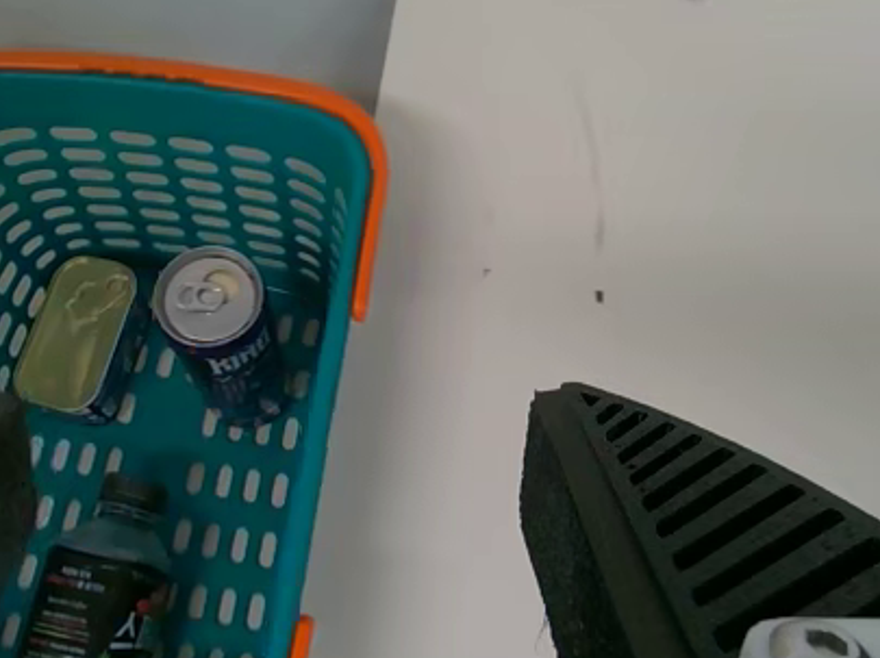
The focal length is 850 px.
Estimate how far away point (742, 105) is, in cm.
46.2
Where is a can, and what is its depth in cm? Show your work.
Pixel: (211, 294)
Edges: (187, 360), (268, 311)
Apparent size = √((268 - 187)² + (360 - 311)²) = 95 px
True size ≈ 4.7 cm
Distance = focal length × true size / apparent size = 850 × 4.7 / 95 = 42.1 cm
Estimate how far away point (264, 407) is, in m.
0.518
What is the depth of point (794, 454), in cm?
39.2
